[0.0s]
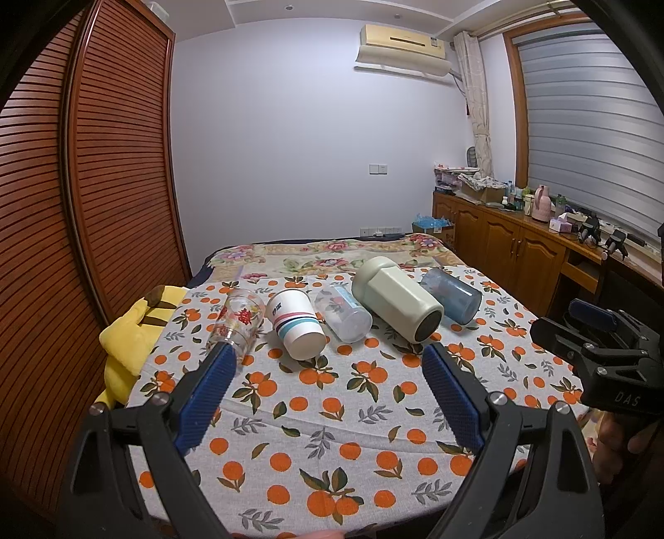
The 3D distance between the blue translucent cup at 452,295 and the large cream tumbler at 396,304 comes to 11.0 centimetres.
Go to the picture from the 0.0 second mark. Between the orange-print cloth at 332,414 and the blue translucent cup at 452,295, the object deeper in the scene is the blue translucent cup.
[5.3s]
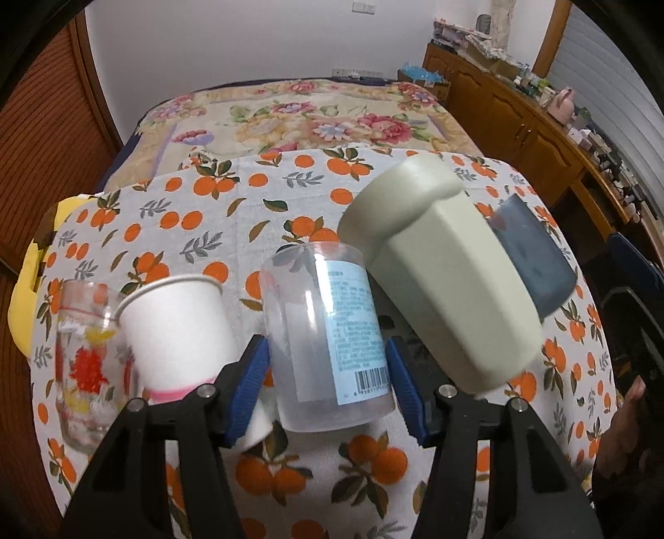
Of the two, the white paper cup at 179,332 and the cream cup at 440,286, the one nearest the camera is the white paper cup.
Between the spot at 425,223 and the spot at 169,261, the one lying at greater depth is the spot at 169,261.
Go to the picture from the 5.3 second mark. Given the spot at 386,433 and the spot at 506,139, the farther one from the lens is the spot at 506,139.
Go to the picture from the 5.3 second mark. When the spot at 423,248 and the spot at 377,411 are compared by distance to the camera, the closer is the spot at 377,411.
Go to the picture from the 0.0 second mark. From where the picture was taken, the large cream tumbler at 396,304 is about 33.8 centimetres away.
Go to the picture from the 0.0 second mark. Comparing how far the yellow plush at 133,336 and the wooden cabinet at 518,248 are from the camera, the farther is the wooden cabinet.
